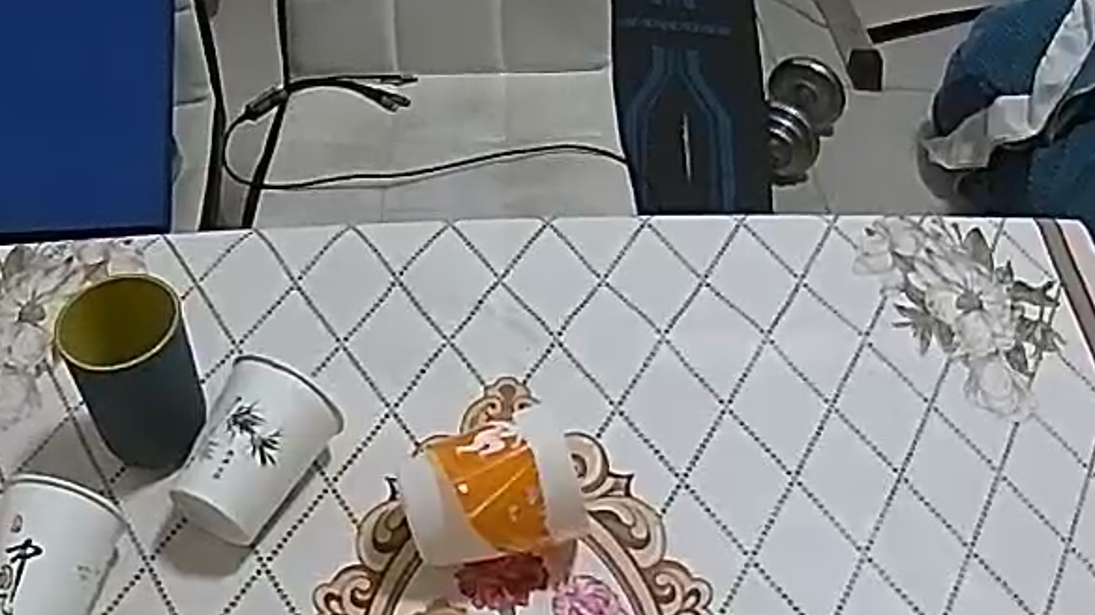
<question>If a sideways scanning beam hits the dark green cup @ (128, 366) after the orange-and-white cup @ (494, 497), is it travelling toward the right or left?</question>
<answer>Left</answer>
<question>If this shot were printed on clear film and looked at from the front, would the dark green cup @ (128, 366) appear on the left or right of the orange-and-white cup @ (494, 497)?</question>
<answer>Left</answer>
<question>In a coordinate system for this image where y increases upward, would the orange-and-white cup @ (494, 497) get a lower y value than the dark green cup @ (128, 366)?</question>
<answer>Yes</answer>
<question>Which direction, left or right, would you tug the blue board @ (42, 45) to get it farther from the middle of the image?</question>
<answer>Left</answer>
